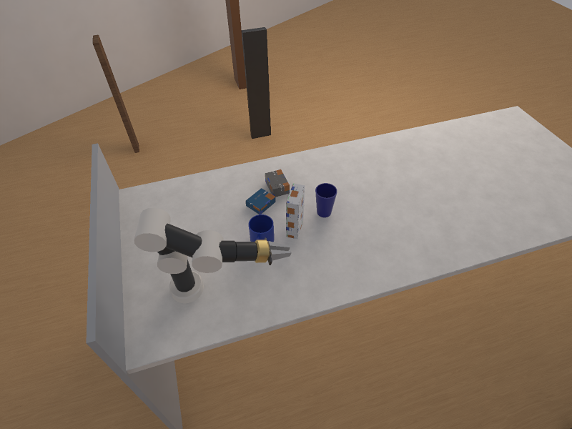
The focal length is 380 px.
Who's farther from the camera here, the spot at pixel (297, 198) or the box @ (260, 201)?
Answer:
the box @ (260, 201)
quick q: the cup @ (325, 203) farther from cam than the spot at pixel (181, 272)? Write 1 for yes and 0 for no.
Answer:
1
camera to the spot at pixel (431, 232) distance pls
A rough figure will do.
Answer:
approx. 1.4 m
Along the viewing direction, how far away is the spot at pixel (176, 260)? A rough figure will do.
Answer:
approx. 1.0 m
Please identify which of the spot at pixel (209, 355) and the spot at pixel (289, 232) is nearest the camera.
Answer:
the spot at pixel (289, 232)
What's the range from the camera to the spot at pixel (208, 281)? A rough figure will do.
Answer:
approx. 1.2 m
